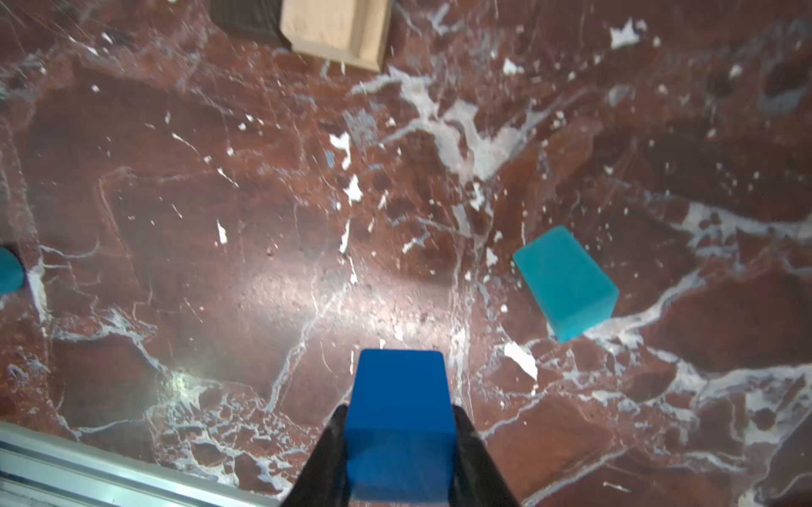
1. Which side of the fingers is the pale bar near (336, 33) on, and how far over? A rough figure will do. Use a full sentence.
Taken left-right from the claw, the pale bar near (336, 33) is located 0.02 m to the left.
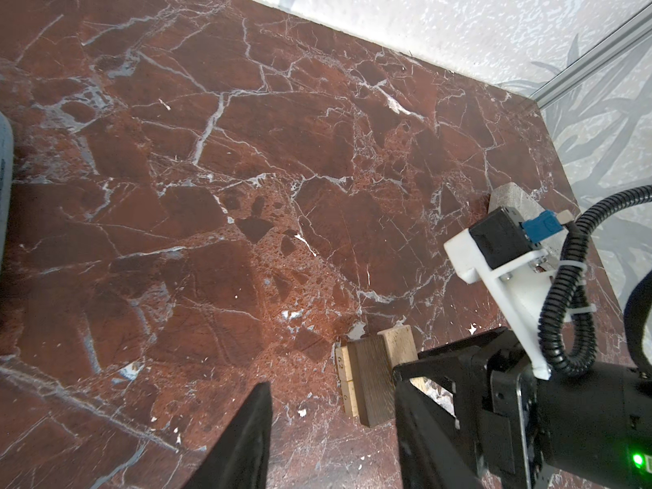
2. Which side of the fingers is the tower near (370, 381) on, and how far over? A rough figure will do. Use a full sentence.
Taken left-right from the claw, the tower near (370, 381) is located 0.03 m to the right.
